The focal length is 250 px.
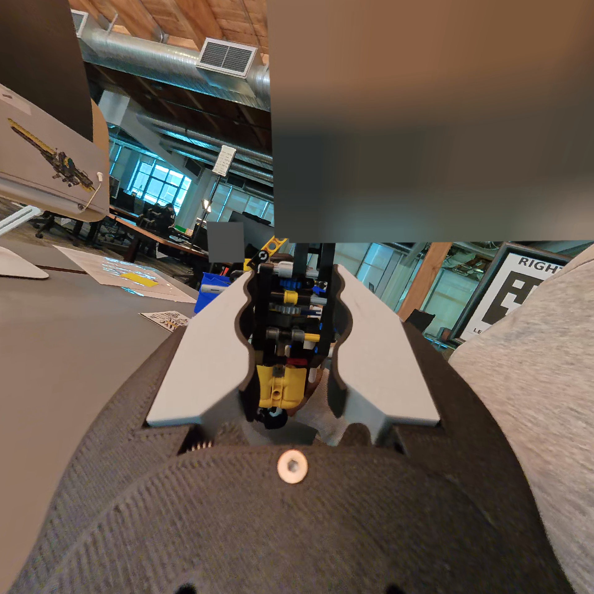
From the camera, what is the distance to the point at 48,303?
14.33 inches

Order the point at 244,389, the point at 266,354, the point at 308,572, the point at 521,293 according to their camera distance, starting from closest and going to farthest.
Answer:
the point at 308,572 → the point at 244,389 → the point at 266,354 → the point at 521,293

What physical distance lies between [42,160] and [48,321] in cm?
24.7

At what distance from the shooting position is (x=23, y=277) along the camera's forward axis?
1.343 ft

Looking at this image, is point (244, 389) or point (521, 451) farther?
point (521, 451)

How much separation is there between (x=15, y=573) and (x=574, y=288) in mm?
345

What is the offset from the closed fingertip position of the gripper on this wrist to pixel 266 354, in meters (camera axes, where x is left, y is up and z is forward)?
(0.021, -0.054, 0.018)

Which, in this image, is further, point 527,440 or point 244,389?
point 527,440

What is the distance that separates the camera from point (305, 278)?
0.151 m

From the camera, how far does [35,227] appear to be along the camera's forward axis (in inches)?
136.66

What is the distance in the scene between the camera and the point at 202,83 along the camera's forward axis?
3.151m

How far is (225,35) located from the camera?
11.125ft

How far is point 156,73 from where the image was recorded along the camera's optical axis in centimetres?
337.2

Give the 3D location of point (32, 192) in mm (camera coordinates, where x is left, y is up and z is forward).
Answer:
(387, 153, 365)

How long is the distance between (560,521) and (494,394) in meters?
0.060

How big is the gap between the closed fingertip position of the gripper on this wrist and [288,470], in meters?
0.113

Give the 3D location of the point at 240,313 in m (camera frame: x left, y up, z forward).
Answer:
(0.023, -0.006, 0.099)

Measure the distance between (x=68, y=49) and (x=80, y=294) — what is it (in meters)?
0.431

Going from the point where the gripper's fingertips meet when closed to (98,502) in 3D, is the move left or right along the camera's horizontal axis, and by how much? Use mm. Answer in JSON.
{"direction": "left", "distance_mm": 38}

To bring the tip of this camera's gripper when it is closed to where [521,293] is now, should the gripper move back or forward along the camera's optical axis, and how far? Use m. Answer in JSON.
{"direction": "forward", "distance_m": 0.484}

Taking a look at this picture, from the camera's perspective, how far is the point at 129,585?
0.037m

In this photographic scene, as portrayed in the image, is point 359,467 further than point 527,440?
No

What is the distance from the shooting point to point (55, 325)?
0.322 meters

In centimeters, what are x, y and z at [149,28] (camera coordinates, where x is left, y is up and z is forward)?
(217.6, 397.5, 368.6)

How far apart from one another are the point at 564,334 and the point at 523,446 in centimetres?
7.0

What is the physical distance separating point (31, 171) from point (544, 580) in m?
0.567

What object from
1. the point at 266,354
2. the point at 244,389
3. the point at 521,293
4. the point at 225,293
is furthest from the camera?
the point at 521,293
